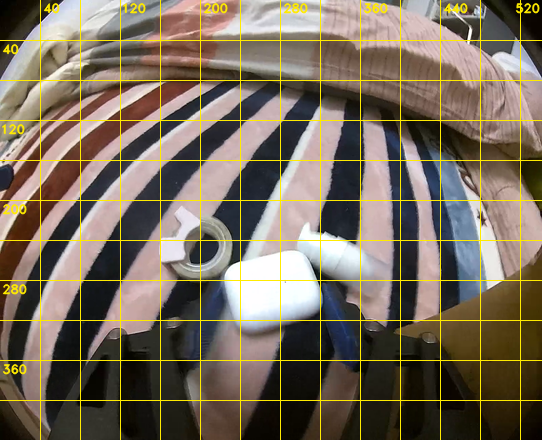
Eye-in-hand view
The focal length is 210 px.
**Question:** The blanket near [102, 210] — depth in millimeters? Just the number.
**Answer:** 130

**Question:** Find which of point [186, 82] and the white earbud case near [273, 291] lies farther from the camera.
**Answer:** point [186, 82]

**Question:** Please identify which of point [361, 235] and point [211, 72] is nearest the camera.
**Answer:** point [361, 235]

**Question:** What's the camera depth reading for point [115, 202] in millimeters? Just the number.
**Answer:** 137

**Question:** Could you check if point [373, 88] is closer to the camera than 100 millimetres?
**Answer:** No

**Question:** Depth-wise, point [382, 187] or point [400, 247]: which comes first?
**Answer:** point [400, 247]

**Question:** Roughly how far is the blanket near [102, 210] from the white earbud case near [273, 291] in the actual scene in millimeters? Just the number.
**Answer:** 150

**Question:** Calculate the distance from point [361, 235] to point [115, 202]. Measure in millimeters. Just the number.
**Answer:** 200

